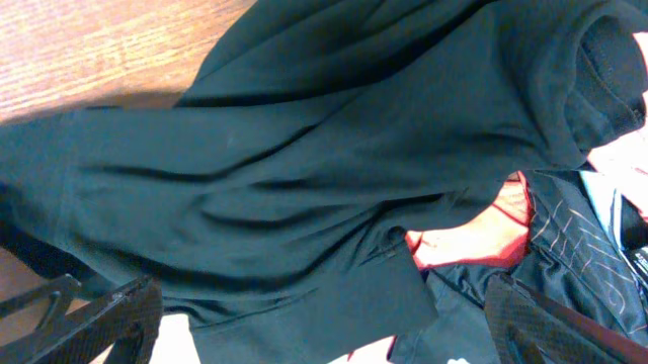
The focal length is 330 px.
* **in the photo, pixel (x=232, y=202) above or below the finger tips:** Above
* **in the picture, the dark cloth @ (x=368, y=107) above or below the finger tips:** Above
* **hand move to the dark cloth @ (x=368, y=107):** Right 0.038 metres; up 0.012 metres; forward 0.207 metres
